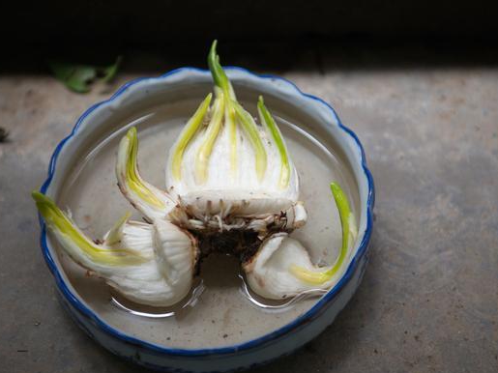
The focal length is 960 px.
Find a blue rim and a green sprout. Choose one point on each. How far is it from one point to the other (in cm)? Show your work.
Blue rim: pixel (235, 347), depth ≈ 54.9 cm
Green sprout: pixel (80, 239), depth ≈ 58.3 cm
Offset in the image plane ≈ 11.2 cm
Depth offset = 58.3 − 54.9 = 3.4 cm
Distance = √(offset in the image plane² + depth offset²) = √(11.2² + 3.4²) = 11.7 cm
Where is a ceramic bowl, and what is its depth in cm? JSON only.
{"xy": [220, 302], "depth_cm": 60.7}
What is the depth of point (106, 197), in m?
0.650
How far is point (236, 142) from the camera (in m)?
0.626
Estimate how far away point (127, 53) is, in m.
0.771
